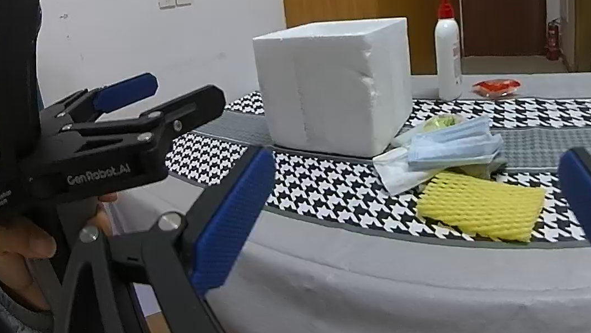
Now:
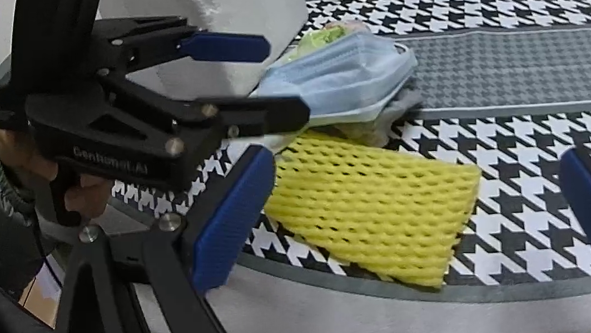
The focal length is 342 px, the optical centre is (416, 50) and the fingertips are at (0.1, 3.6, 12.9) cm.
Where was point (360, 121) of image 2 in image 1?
[482, 163]
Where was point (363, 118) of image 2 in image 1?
[484, 161]
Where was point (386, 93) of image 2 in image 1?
[495, 150]
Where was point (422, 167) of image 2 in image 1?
[514, 188]
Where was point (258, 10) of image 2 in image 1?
[392, 99]
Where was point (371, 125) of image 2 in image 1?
[486, 166]
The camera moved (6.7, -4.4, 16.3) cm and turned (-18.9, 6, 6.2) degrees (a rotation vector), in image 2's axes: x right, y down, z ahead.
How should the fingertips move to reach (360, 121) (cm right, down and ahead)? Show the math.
Match in image 1: (482, 163)
Lens distortion: too large to triangulate
Depth by eye: about 18.5 cm
Right of the camera = (x - centre x) * depth / focal length = (360 - 416) * 18.5 / 342 = -3.0 cm
Down from the camera = (y - centre y) * depth / focal length = (121 - 50) * 18.5 / 342 = 3.8 cm
From the fingertips = (right, down, depth) - fingertips = (-3.0, 3.8, 18.5) - (0.1, 3.6, 12.9) = (-3.1, 0.2, 5.6) cm
Is that point where the fingertips would close? no
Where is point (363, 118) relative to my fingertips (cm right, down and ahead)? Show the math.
Match in image 1: (484, 161)
Lens distortion: too large to triangulate
Depth by eye: about 18.4 cm
Right of the camera = (x - centre x) * depth / focal length = (363 - 416) * 18.4 / 342 = -2.9 cm
Down from the camera = (y - centre y) * depth / focal length = (118 - 50) * 18.4 / 342 = 3.7 cm
From the fingertips = (right, down, depth) - fingertips = (-2.9, 3.7, 18.4) - (0.1, 3.6, 12.9) = (-3.0, 0.1, 5.5) cm
Is that point where the fingertips would close? no
